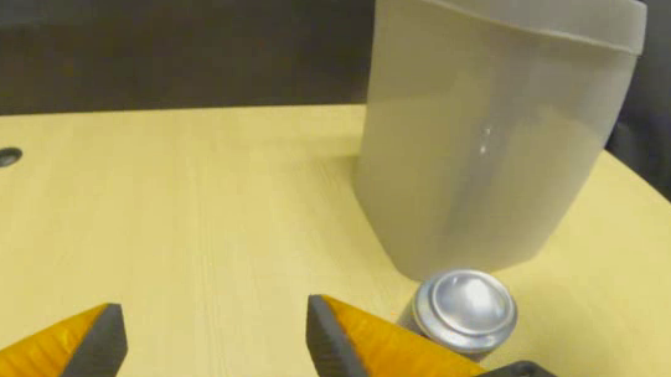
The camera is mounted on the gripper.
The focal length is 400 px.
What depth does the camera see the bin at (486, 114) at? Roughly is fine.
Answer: Around 26 centimeters.
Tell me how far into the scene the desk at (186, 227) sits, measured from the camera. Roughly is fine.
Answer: Around 38 centimeters.
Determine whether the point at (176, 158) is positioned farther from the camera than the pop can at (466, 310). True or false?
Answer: True.
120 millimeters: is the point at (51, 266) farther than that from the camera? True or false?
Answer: True.
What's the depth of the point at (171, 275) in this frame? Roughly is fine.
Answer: Around 32 centimeters.
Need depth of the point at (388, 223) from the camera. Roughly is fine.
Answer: Around 40 centimeters.
